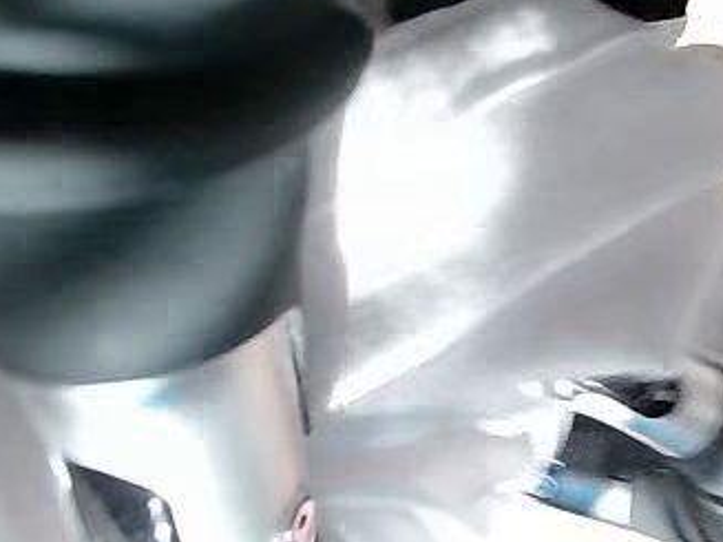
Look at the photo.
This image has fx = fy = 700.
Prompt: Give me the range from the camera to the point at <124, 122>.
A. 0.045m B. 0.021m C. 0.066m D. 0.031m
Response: C

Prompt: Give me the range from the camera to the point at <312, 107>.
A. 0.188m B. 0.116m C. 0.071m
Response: C

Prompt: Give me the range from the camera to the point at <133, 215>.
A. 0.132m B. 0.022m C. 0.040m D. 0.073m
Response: D

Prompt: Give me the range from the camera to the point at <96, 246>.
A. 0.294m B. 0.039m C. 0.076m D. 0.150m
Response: C

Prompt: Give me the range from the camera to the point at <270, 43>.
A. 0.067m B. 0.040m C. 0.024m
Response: A

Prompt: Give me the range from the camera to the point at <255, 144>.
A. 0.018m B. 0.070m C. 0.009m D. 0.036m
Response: B

